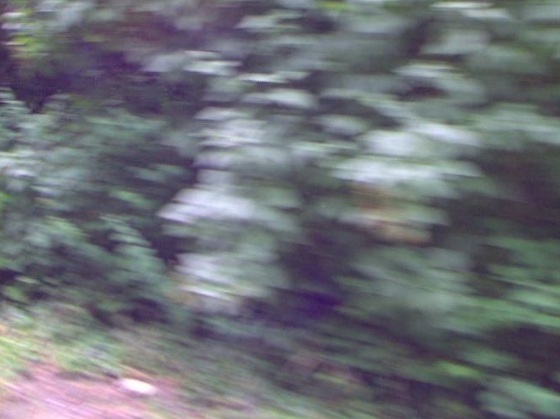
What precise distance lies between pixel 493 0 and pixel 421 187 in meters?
0.72

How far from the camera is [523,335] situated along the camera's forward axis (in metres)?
2.86

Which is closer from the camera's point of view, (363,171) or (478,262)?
(363,171)

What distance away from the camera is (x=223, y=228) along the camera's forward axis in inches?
98.5

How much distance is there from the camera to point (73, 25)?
123 inches

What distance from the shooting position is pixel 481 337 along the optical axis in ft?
8.83

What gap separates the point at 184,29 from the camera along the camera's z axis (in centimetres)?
310

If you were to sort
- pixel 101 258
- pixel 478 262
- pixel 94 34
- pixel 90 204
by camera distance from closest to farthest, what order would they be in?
1. pixel 478 262
2. pixel 94 34
3. pixel 90 204
4. pixel 101 258

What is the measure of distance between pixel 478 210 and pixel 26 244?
6.92 feet

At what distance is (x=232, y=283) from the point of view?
2.45m

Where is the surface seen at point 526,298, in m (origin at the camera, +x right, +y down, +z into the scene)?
(0.74, 0.26, 2.64)

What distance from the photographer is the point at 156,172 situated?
3440mm

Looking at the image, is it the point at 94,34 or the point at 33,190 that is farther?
the point at 33,190

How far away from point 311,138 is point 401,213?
0.57 metres

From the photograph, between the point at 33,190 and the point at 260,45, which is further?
the point at 33,190

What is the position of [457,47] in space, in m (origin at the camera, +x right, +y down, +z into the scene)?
(0.52, -0.47, 2.56)

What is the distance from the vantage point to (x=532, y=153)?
2566 mm

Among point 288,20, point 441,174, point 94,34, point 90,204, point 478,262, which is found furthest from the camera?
point 90,204

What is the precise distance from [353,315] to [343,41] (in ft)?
2.82

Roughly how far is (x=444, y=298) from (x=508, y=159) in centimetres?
45

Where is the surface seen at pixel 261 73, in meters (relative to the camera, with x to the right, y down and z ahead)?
(-0.07, -0.47, 3.01)

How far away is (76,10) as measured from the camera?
3.44 metres

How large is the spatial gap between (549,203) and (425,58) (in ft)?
2.68
